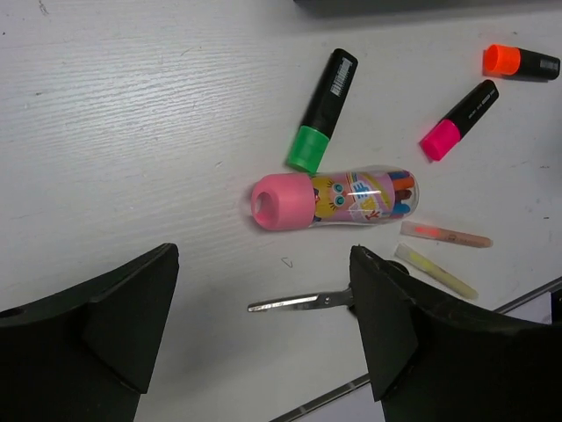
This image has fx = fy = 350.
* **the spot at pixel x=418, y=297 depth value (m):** 0.087
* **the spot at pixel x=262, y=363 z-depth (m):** 0.292
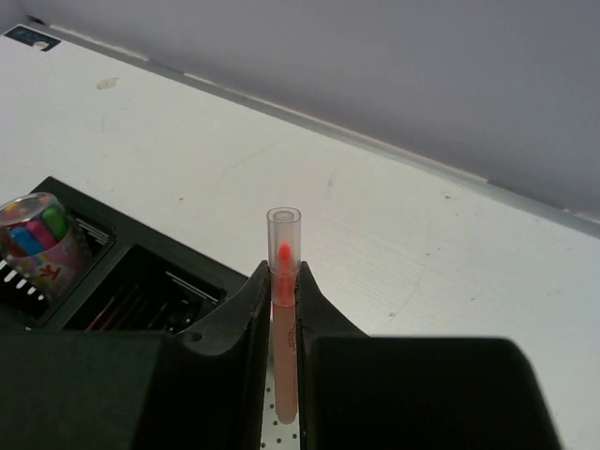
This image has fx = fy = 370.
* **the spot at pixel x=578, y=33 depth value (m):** 0.285
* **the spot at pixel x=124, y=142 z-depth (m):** 0.480
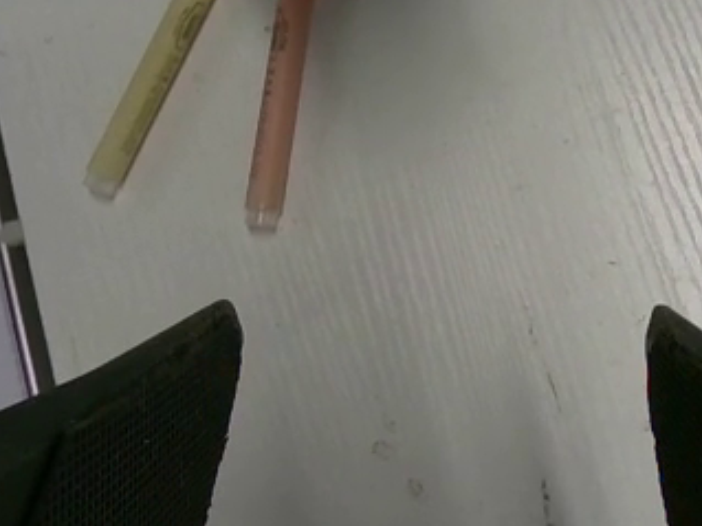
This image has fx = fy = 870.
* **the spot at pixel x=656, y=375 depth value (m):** 0.137
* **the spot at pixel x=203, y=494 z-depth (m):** 0.138
